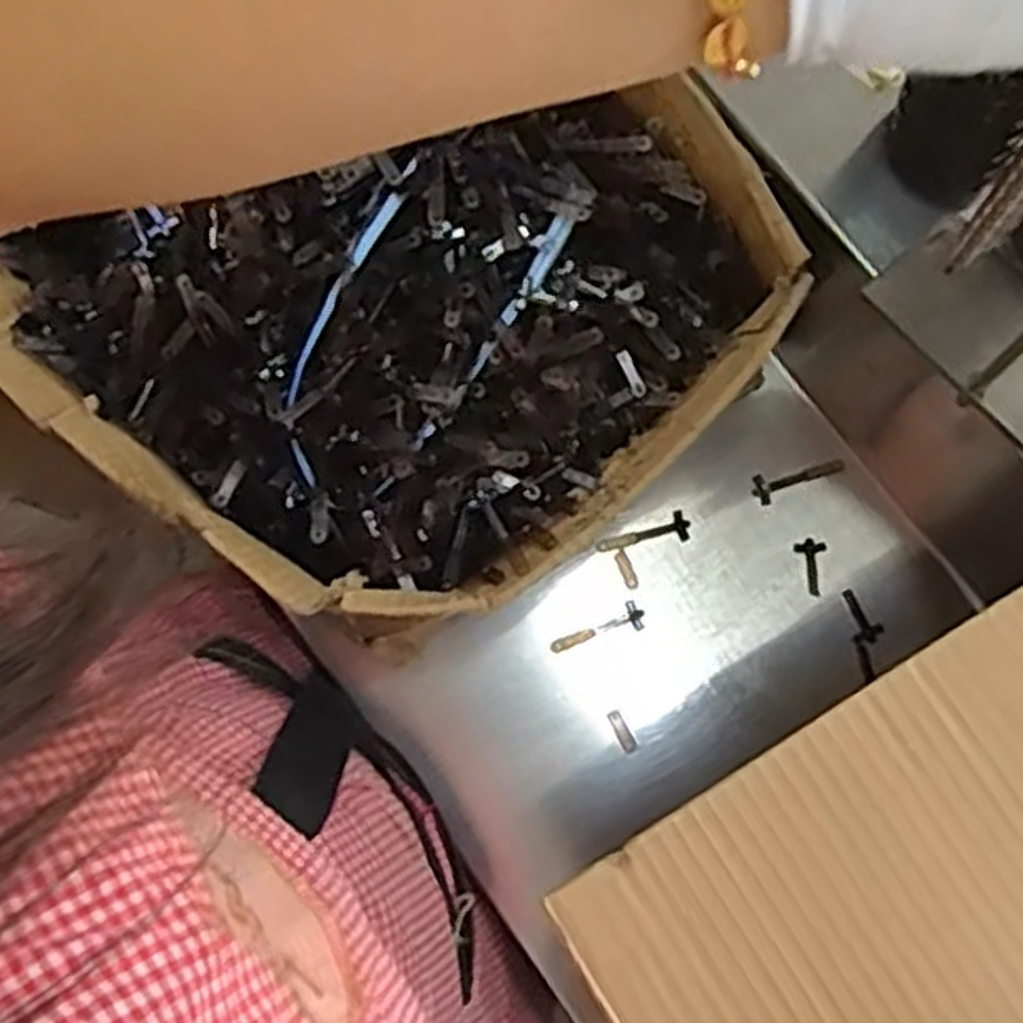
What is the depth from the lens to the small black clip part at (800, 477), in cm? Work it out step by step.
Edge pixels: (751, 488), (844, 470)
Actual size across the line of sight ≈ 5.1 cm
Size in pixels = √((844 - 751)² + (488 - 470)²) = 95 px
Focal length ≈ 1080 px
Depth = focal length × actual size / size in pixels = 1080 × 5.1 / 95 = 58.0 cm
